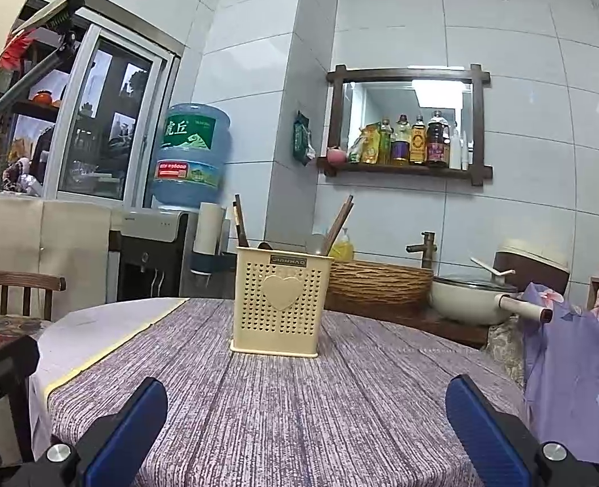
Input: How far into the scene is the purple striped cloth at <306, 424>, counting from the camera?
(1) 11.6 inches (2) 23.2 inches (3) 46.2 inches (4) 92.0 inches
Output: 1
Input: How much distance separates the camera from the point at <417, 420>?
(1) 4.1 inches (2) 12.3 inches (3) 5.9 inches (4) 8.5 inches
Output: 2
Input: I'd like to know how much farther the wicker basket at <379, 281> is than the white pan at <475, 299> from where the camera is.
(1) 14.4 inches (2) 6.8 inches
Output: 2
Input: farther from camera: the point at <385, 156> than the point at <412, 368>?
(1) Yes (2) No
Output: 1
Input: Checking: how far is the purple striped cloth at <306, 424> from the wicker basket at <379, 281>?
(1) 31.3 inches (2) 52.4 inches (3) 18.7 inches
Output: 1
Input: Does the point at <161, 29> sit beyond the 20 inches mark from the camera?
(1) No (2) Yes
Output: 2
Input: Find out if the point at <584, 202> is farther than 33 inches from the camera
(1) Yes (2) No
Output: 1
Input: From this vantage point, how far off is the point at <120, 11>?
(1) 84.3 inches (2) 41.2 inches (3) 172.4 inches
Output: 2
